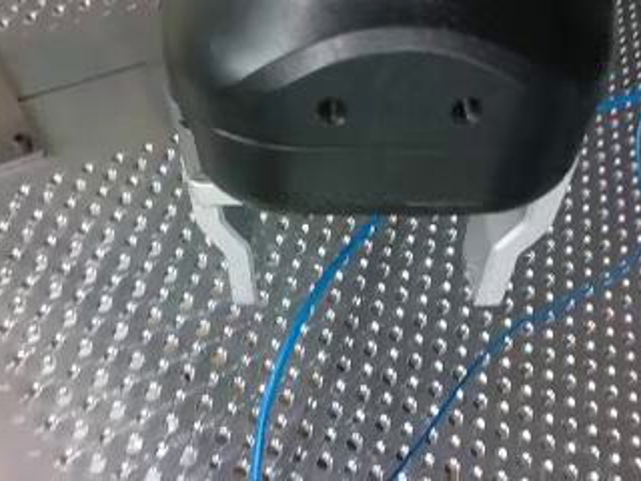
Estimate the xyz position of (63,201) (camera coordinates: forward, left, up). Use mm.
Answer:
(374, 157, 24)

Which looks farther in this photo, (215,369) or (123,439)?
(215,369)

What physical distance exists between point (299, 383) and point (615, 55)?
42.6 cm

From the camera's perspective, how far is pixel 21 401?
0.312m

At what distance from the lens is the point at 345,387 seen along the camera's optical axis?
0.349 m

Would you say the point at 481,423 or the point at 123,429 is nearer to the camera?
the point at 123,429

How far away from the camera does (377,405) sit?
34.7cm

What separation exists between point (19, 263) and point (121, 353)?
8.1cm

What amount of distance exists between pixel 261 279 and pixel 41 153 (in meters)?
0.160

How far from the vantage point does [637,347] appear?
401mm

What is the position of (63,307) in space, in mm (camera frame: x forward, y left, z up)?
(340, 144, -38)

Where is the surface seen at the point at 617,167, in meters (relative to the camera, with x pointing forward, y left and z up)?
(0.482, -0.234, 0.057)

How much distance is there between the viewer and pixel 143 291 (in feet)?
1.174

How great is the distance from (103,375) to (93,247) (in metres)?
0.079

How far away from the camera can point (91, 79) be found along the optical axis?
0.424m

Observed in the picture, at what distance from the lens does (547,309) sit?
1.319 feet

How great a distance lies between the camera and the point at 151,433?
315 millimetres

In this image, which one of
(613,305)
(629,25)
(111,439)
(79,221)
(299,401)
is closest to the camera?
(111,439)

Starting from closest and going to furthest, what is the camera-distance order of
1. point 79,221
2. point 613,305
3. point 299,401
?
1. point 299,401
2. point 79,221
3. point 613,305

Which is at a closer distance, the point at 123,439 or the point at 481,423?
the point at 123,439

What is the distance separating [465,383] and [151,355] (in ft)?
0.606

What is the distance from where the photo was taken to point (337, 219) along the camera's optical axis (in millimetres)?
406

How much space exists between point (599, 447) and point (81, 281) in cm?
32.0
